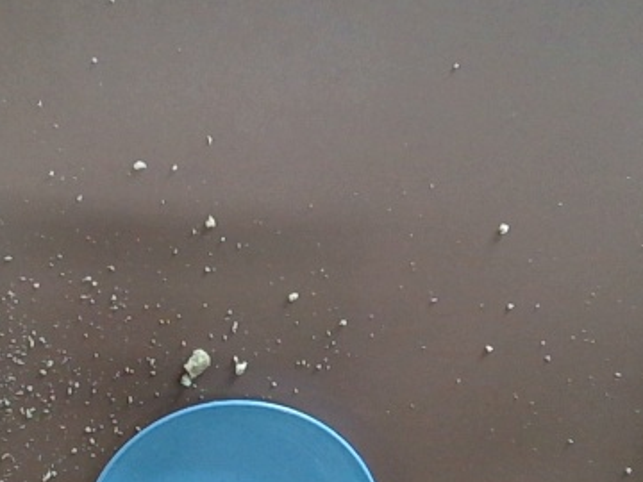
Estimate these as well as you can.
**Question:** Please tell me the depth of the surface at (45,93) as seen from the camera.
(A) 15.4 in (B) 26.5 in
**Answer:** (A) 15.4 in

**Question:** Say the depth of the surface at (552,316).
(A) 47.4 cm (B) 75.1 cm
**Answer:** (A) 47.4 cm

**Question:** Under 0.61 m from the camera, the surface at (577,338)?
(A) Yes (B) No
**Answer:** (A) Yes

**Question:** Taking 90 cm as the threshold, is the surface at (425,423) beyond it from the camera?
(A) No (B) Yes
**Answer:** (A) No

